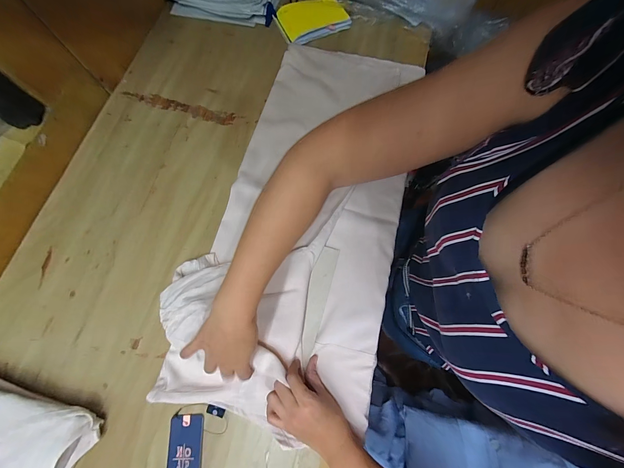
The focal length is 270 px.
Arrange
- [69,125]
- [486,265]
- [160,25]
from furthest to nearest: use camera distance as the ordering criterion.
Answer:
[160,25] → [69,125] → [486,265]

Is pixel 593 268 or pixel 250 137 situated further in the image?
pixel 250 137

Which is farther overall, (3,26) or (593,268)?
(3,26)

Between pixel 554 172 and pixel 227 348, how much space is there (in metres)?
0.332

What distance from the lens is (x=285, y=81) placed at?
52.9 centimetres

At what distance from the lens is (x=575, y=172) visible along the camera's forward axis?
161 millimetres

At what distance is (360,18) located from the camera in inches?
22.66

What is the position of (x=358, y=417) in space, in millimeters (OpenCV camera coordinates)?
(62, 248, 360)

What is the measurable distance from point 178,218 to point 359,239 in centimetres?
30.7

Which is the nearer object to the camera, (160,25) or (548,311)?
(548,311)

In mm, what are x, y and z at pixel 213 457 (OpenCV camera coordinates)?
(-130, 296, 353)

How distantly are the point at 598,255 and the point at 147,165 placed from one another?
1.950 ft

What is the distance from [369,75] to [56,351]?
71.9 cm

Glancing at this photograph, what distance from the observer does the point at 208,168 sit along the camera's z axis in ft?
1.587

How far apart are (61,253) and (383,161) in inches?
20.95

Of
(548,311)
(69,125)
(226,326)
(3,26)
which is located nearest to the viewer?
(548,311)

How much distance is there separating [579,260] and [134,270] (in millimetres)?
525

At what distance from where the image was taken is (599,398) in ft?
0.491

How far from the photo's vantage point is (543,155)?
0.580 ft

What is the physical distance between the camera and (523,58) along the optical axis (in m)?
0.170

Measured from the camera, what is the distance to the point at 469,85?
0.192 meters

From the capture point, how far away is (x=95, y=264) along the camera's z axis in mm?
440

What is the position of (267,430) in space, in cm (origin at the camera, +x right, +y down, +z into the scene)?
(-5.8, 26.0, 35.2)
